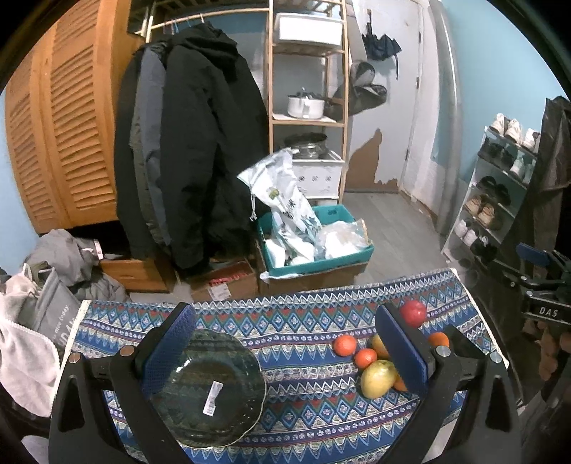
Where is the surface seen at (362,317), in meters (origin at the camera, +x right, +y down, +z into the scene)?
(0.185, 0.182, 0.474)

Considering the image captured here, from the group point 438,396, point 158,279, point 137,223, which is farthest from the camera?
point 158,279

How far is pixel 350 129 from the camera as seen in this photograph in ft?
3.42

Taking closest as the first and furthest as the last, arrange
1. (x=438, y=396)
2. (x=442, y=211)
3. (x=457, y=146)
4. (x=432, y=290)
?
(x=438, y=396) < (x=432, y=290) < (x=457, y=146) < (x=442, y=211)

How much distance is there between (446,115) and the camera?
112.4 centimetres

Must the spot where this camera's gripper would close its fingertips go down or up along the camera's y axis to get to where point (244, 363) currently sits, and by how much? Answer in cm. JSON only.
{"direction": "down", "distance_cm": 19.2}

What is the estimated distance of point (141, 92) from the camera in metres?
0.41

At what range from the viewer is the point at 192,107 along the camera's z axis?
1.503 feet

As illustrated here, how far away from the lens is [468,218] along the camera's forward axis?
0.95m

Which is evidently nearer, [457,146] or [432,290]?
[432,290]

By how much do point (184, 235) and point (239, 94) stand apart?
20.34 inches

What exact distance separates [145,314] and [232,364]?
251mm

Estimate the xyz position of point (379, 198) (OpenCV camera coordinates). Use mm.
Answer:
(838, -369, 1761)

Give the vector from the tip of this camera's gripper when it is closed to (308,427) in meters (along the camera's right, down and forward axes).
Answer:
(0.042, 0.282, 0.140)

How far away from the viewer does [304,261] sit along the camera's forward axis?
0.68m

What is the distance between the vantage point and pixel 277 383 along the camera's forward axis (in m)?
0.34

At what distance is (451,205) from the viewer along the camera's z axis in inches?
48.70

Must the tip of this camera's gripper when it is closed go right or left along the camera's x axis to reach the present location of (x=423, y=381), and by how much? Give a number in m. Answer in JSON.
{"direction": "right", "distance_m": 0.051}

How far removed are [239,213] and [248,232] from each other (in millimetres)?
81

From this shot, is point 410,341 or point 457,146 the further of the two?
point 457,146

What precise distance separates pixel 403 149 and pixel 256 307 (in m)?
1.86

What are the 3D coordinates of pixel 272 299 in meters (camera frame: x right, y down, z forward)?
(-0.025, 0.134, 0.487)

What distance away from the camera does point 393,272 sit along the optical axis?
1083mm

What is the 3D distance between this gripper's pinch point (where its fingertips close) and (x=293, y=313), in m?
0.36

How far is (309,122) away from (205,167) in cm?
43.2

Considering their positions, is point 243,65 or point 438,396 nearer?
point 438,396

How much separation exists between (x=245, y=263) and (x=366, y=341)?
1.919 ft
